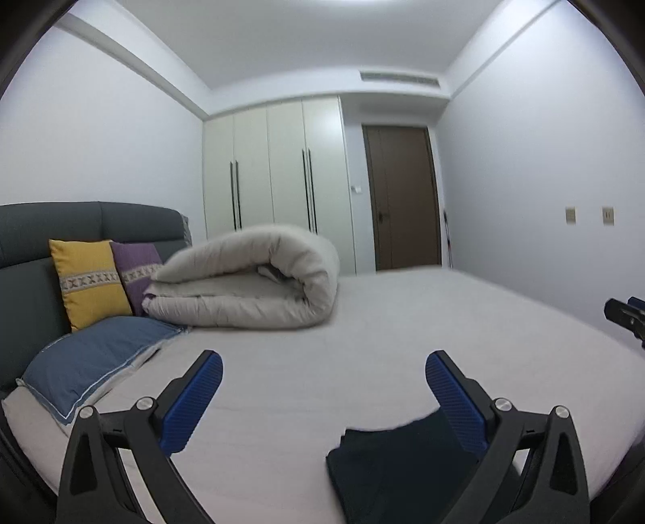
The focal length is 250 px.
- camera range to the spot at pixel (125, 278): 1.0 meters
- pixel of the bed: (363, 323)
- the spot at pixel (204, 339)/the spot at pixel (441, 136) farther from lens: the spot at pixel (441, 136)
